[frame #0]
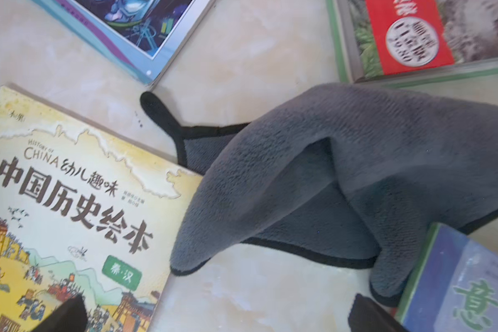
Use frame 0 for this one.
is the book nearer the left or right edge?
left
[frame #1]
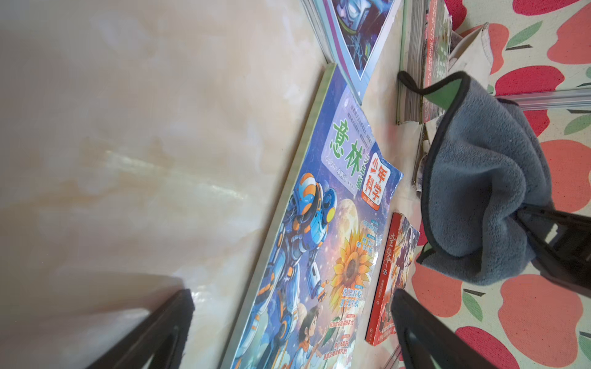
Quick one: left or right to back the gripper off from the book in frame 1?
left
